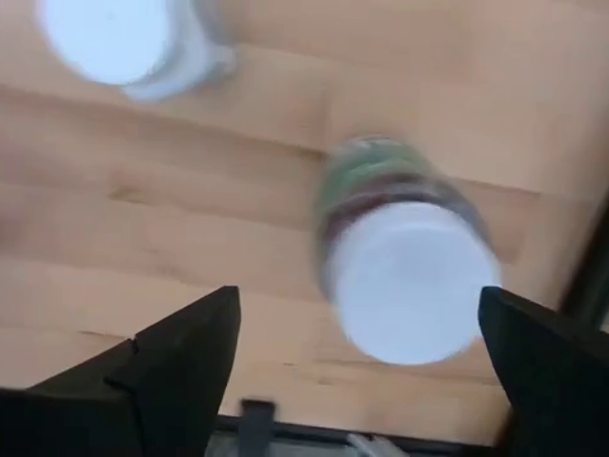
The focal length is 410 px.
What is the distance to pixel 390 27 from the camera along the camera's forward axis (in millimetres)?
200

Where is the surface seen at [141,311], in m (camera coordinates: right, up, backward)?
(-0.102, -0.052, -0.263)

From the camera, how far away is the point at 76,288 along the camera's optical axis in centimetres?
25.8

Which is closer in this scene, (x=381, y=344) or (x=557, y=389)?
(x=557, y=389)

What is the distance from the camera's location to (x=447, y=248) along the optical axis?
0.123 m

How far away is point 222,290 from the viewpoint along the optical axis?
10.4 cm

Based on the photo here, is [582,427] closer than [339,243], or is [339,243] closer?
[582,427]

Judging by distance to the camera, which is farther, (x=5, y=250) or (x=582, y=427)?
(x=5, y=250)

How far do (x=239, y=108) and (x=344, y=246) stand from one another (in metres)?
0.121

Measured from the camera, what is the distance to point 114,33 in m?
0.125

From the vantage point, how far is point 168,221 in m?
0.240

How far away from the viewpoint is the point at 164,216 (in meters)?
0.239

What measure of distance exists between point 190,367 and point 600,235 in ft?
0.818

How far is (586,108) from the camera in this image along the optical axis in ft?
0.692

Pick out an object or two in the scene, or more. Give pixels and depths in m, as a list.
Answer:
- white-capped bottle [411, 269]: 0.126 m

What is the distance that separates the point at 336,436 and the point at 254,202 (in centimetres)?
18.6

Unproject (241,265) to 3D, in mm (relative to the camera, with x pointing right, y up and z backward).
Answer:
(-37, -22, -250)

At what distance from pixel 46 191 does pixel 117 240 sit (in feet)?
0.149
